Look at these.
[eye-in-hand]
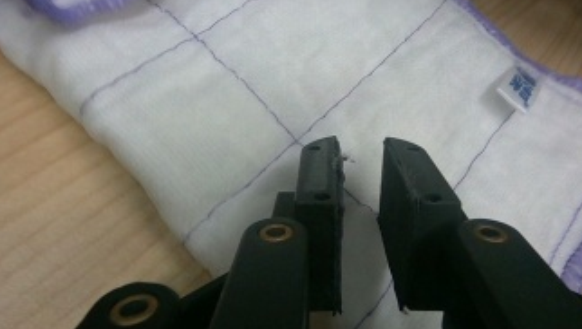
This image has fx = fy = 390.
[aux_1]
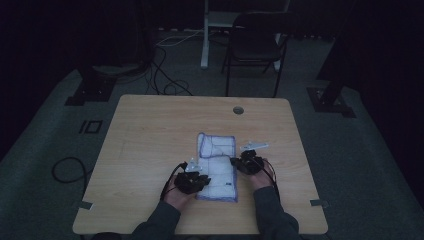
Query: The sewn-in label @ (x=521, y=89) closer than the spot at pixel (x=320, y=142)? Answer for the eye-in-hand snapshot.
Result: No
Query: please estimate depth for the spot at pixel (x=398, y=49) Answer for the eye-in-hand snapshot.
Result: 0.153 meters
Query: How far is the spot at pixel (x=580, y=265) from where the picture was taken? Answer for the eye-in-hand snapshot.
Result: 0.120 meters
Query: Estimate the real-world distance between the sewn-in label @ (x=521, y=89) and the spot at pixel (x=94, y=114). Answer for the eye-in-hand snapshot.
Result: 0.153 meters
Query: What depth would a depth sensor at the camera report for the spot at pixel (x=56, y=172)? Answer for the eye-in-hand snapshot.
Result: 0.113 meters
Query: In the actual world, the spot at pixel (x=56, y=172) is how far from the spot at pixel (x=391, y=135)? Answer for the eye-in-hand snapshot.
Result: 0.101 meters
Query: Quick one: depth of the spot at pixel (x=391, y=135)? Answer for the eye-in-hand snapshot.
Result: 0.132 meters
